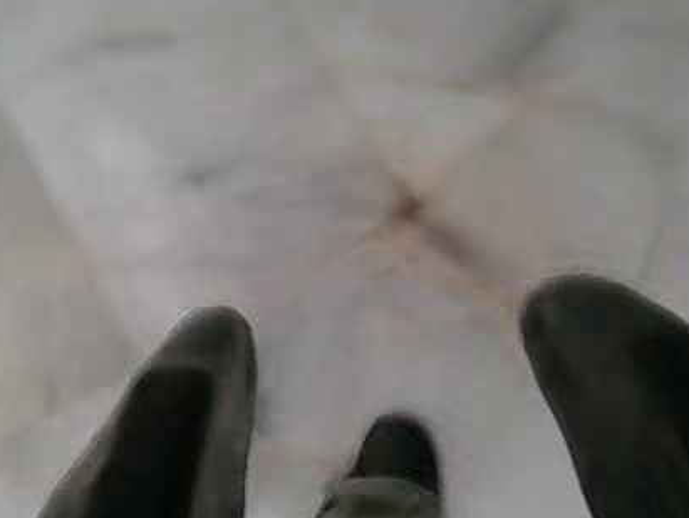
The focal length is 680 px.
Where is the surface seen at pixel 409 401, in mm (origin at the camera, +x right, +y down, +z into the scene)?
(62, 136, 638)

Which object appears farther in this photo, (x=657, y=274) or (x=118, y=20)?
(x=118, y=20)

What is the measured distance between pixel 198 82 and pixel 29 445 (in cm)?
43.5

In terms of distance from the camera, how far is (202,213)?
27.63 inches

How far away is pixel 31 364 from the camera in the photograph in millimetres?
687

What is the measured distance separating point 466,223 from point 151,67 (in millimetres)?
416

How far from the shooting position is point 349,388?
0.647 meters

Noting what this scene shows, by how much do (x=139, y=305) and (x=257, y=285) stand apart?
0.125m

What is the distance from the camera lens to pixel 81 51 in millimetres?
810

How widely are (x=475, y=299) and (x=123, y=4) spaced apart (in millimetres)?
551

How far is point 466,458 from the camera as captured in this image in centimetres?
62.6

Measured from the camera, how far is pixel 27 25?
0.820 metres

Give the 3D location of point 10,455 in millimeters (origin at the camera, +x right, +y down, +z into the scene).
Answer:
(-348, 204, 677)

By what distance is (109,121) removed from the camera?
30.51 inches

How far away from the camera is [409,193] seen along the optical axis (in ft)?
2.183

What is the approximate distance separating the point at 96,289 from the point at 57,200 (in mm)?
121

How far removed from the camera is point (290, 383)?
65.3cm

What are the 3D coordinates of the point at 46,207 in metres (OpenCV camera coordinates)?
(-0.330, -0.057, 0.736)

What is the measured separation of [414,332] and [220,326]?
0.557 m
